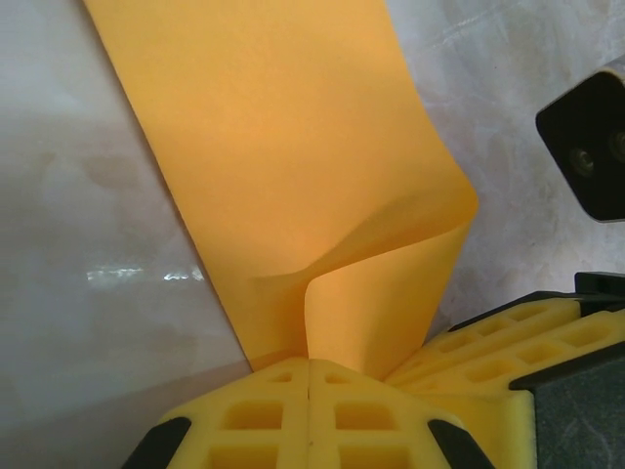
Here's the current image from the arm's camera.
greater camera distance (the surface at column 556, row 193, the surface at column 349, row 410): the surface at column 556, row 193
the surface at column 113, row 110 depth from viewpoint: 7.4 cm
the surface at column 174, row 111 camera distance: 8.1 cm
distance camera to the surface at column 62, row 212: 6.8 cm
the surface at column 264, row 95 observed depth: 9.7 cm
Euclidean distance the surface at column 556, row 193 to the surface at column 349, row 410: 20.3 cm
